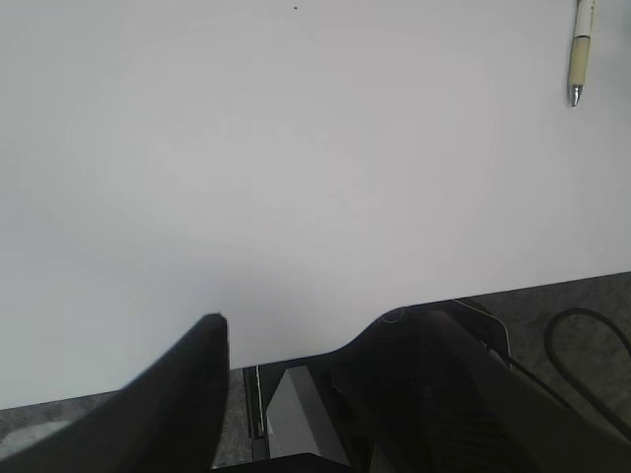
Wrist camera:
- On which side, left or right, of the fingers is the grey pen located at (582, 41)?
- Right.
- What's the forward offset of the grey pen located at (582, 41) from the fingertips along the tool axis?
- Roughly 29.8 cm.
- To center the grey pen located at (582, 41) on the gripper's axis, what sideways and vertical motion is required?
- 19.9 cm to the right and 6.6 cm up.
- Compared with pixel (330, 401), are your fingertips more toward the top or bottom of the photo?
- Top.
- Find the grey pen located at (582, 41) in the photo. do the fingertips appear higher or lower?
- Lower.
